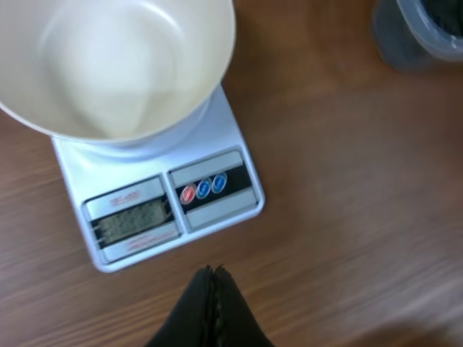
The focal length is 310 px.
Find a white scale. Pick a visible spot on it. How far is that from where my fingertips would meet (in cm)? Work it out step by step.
Where the fingertips would meet: at (213, 284), depth ~ 9.5 cm
White scale: at (154, 199), depth ~ 26.4 cm
Forward = object depth - fingertip depth = 26.4 - 9.5 = 16.9 cm
Right of the fingertips ~ -5.1 cm
Down from the fingertips ~ -1.3 cm
Distance = sqrt(forward**2 + right**2 + down**2) = sqrt(16.9**2 + (-5.1)**2 + (-1.3)**2) = 17.7 cm
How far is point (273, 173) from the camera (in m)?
0.305
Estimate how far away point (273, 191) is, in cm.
30.2
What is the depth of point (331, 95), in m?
0.329
